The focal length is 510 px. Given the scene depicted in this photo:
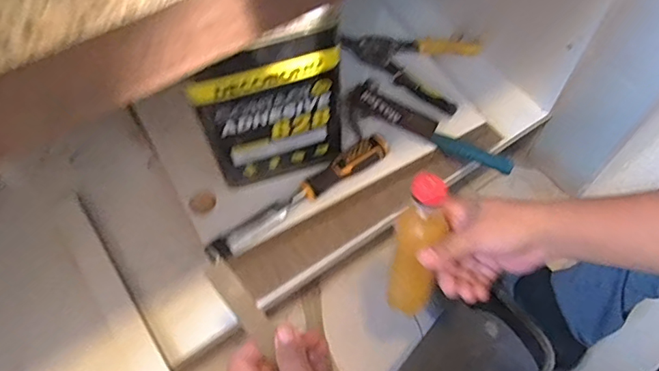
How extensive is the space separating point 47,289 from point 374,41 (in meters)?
0.57

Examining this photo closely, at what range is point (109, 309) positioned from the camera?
651mm

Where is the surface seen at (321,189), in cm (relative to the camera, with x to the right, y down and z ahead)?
(-0.8, 0.5, 68.6)

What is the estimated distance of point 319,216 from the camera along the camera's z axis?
67.6cm

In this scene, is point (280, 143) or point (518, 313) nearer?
point (280, 143)

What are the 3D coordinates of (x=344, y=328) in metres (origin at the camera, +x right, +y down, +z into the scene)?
(0.025, 0.220, 0.776)

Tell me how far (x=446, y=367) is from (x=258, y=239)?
280 millimetres

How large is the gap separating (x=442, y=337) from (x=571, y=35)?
1.445 ft

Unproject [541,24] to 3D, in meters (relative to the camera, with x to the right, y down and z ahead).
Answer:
(0.303, -0.230, 0.696)

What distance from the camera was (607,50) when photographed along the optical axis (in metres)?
0.64

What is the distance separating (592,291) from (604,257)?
263 millimetres

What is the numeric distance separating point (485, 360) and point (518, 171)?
0.42 metres

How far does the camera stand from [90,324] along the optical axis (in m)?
0.64

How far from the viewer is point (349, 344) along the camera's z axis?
0.77 meters

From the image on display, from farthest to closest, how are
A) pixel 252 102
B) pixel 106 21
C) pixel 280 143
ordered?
pixel 280 143, pixel 252 102, pixel 106 21

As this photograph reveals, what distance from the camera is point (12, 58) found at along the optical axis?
21.2 cm

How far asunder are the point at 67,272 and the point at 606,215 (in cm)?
63.0

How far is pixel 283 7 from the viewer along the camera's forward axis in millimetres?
313

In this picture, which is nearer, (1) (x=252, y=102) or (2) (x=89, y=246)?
(1) (x=252, y=102)

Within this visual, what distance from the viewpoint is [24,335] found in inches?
25.36

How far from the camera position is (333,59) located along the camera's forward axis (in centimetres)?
54.2

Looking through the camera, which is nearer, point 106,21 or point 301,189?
point 106,21

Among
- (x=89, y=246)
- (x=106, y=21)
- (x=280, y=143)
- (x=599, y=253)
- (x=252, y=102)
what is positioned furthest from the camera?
(x=89, y=246)
